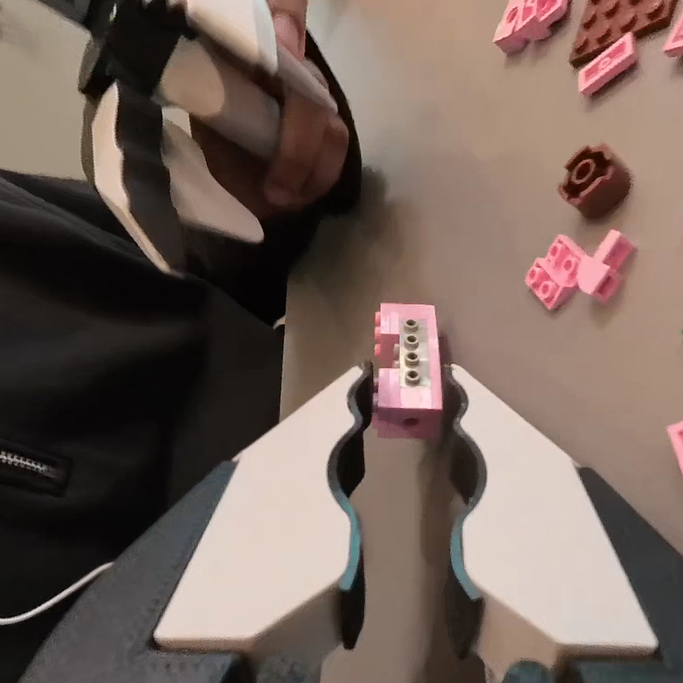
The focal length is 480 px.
- Tell me whether the point at x=460, y=320 is closer to the camera than the point at x=245, y=647. Yes or no?
- No.
- In this photo, does the point at x=122, y=589 lie less than 20 cm from the point the shot was taken from? Yes or no?
- Yes.
- Guess how far the point at x=523, y=618 is from the lens. No need to be exact.
- 6 cm.
